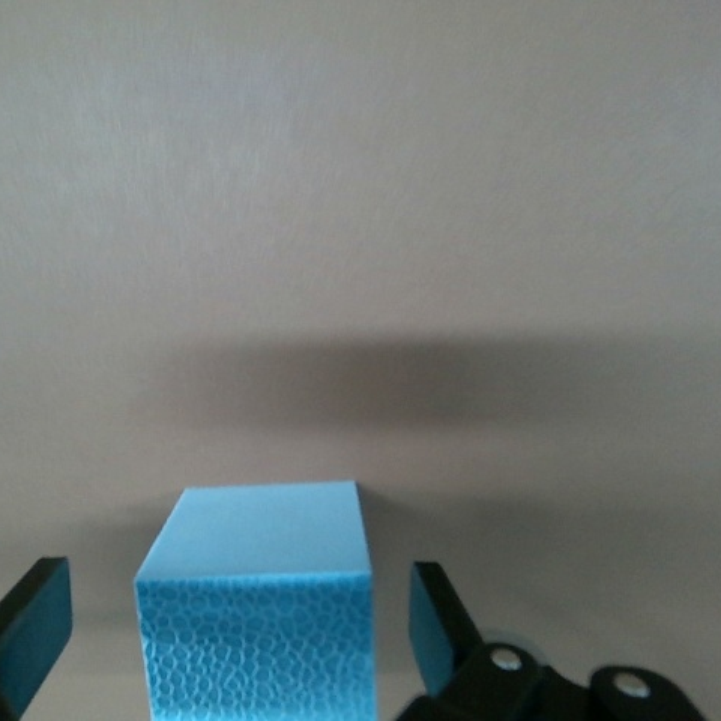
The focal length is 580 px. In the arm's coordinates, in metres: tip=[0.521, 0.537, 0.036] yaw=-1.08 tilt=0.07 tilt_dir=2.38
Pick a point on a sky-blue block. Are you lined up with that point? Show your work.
Sky-blue block: at (253, 582)
Going straight down, the gripper lands at: (246, 574)
Offset right in the image ≈ 0.004 m
Offset up in the image ≈ 0.010 m
Image right, in the arm's axes = (cos(yaw), sin(yaw)) = (cos(-1.08), sin(-1.08)) = (0.471, -0.882)
Image up, in the arm's axes = (-sin(yaw), cos(yaw)) = (0.882, 0.471)
Move = offset right × image right + offset up × image up = 0.004 × (0.471, -0.882) + 0.010 × (0.882, 0.471) = (0.011, 0.001) m
Target = tip + move = (0.521, 0.537) + (0.011, 0.001) = (0.532, 0.538) m
Length of the move = √(0.011² + 0.001²) = 0.011 m
Lined up (within 0.02 m)? 0.011 < 0.02, so yes
